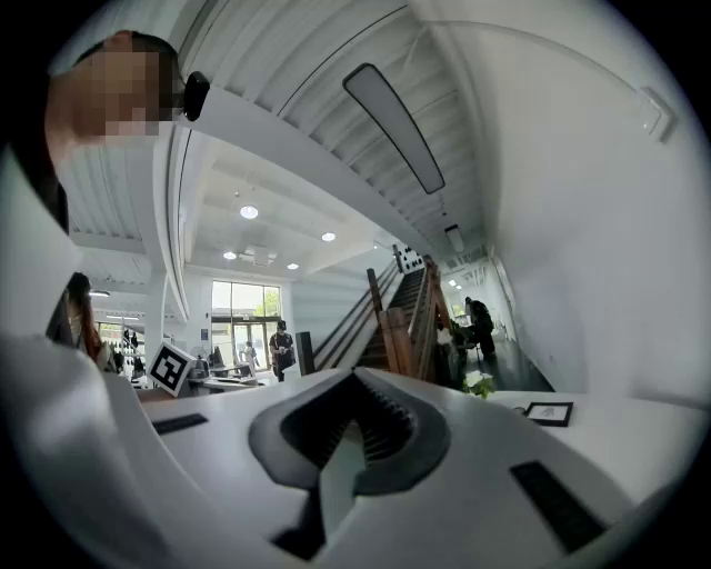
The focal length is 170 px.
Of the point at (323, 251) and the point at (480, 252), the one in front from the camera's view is the point at (480, 252).
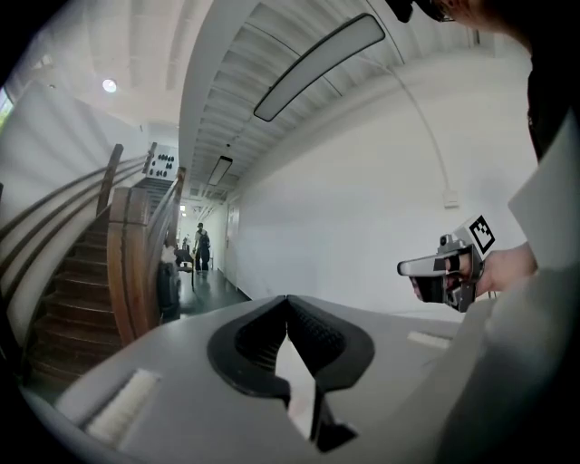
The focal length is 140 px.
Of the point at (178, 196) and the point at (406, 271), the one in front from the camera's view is the point at (406, 271).
